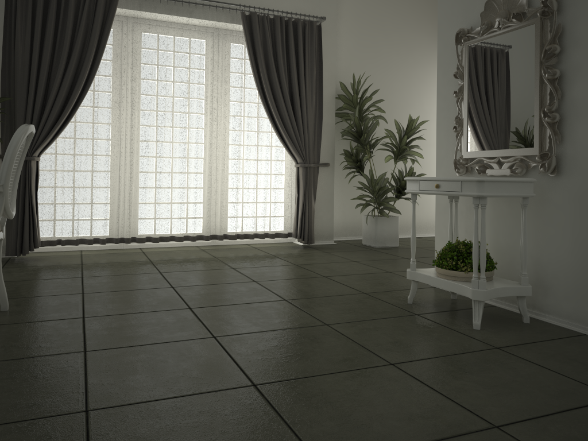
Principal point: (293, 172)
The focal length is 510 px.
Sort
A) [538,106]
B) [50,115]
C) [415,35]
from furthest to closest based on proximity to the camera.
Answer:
[415,35] > [50,115] > [538,106]

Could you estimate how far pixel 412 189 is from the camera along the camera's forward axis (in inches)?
126

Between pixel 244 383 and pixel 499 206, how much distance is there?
2.06 metres

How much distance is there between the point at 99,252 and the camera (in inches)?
202

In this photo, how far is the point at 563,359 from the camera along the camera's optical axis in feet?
7.34

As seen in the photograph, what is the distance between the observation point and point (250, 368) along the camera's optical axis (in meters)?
2.08

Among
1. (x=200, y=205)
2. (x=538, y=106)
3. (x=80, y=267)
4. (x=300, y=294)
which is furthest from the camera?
(x=200, y=205)

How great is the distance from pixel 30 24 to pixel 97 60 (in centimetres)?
65

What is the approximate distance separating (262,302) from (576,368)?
1.74 m

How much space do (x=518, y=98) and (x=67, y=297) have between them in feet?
10.0

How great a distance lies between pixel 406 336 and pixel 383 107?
15.1 feet

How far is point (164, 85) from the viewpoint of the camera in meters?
5.28

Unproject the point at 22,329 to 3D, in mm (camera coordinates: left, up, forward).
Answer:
(1370, -792, 2554)

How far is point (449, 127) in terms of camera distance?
3654mm

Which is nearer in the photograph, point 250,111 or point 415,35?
point 250,111

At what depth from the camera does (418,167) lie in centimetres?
701

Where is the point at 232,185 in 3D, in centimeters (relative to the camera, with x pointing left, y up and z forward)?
(67, -14, 556)

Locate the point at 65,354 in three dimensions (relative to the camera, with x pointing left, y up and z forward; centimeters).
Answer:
(100, -79, 222)

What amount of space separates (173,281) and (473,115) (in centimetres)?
244

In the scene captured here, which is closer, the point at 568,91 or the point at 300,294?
the point at 568,91

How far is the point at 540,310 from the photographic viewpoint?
292 cm

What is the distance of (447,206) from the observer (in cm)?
367

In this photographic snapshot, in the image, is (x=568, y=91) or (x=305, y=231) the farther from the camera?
(x=305, y=231)
